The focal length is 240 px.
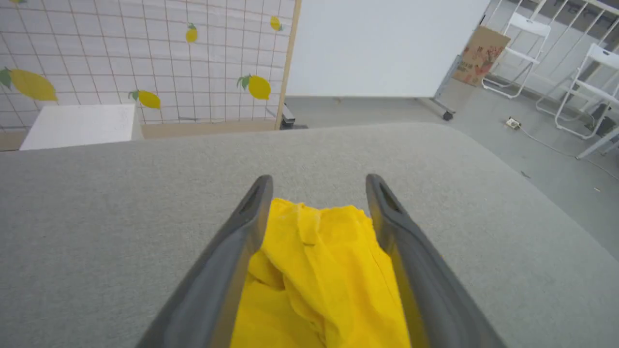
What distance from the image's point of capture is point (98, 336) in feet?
0.485

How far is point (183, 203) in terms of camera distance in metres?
0.241

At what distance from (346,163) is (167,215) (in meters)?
0.240

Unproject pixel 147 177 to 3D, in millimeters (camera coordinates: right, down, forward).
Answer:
(-174, 13, 257)

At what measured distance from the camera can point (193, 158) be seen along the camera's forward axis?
0.298 meters

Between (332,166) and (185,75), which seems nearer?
(332,166)

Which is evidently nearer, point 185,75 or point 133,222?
point 133,222

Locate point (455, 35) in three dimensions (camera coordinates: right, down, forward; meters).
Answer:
(0.835, -0.735, 1.305)

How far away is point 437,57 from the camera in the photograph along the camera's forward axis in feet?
4.493

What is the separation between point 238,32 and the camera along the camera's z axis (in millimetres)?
691

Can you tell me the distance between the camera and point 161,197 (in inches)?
9.47

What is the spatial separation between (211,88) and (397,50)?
96.1 centimetres

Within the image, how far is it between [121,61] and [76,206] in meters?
0.583

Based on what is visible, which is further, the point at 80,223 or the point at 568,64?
the point at 568,64

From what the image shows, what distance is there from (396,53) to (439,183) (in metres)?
1.082

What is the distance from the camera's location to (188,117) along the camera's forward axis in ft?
2.644

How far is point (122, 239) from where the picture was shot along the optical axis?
19.9cm
